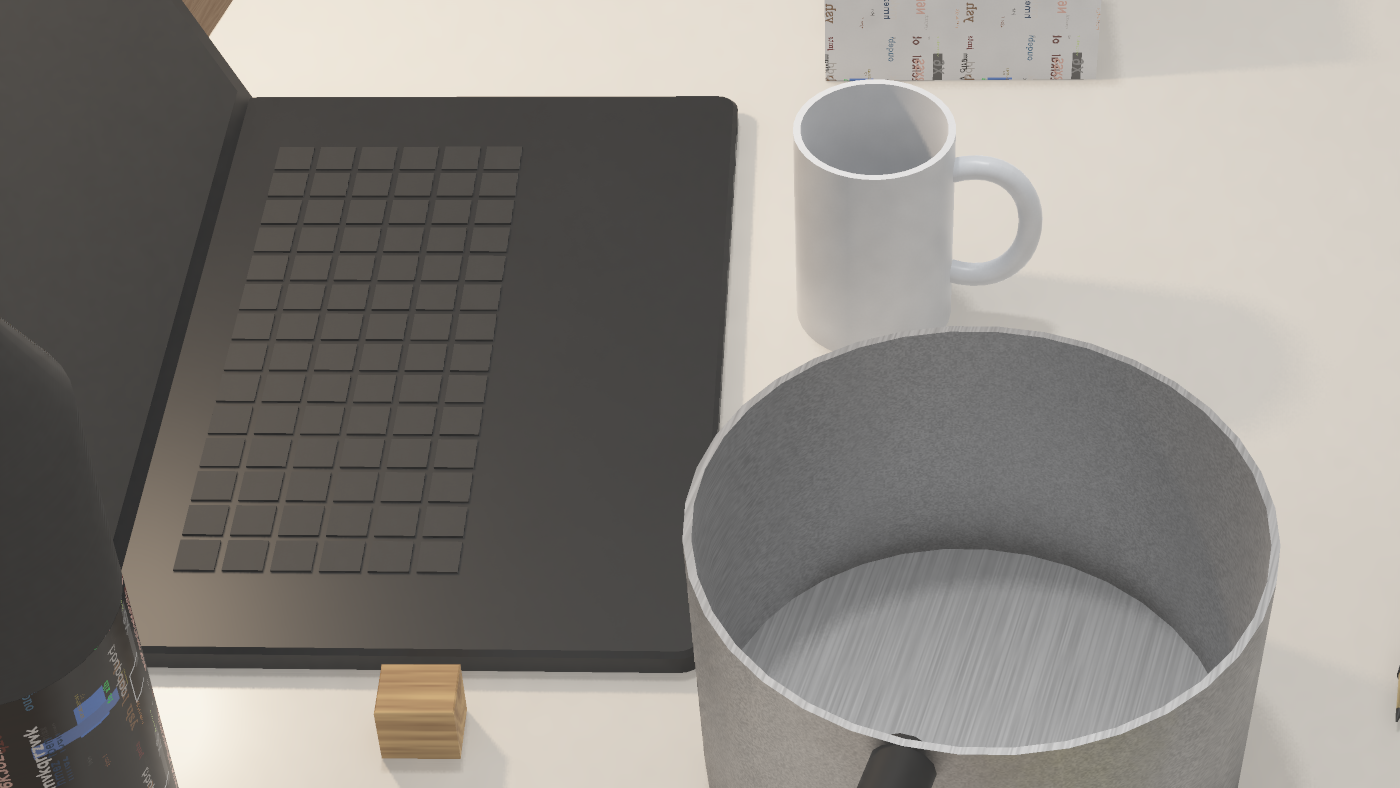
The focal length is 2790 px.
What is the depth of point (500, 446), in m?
1.13
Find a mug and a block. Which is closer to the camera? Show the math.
Mug: pixel (888, 222), depth ≈ 112.1 cm
Block: pixel (420, 711), depth ≈ 100.7 cm
Comparison: 100.7 < 112.1
Closer to the camera: block
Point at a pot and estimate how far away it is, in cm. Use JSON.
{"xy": [977, 573], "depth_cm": 107.6}
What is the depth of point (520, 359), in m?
1.16
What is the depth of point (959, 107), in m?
1.29
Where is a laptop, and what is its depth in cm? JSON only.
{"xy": [370, 348], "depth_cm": 117.0}
